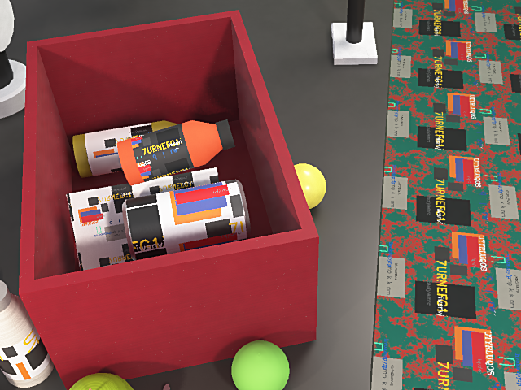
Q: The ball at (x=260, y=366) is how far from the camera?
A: Roughly 0.66 m.
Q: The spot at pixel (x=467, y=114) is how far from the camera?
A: Roughly 2.24 m.
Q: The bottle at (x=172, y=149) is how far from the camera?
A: Roughly 0.71 m.
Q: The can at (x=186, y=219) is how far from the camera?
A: Roughly 0.69 m.
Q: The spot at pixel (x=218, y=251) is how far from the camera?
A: Roughly 0.61 m.
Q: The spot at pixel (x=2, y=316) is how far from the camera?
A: Roughly 0.65 m.
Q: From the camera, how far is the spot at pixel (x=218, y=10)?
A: Roughly 1.19 m.
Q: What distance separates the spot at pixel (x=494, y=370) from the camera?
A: Roughly 1.62 m.
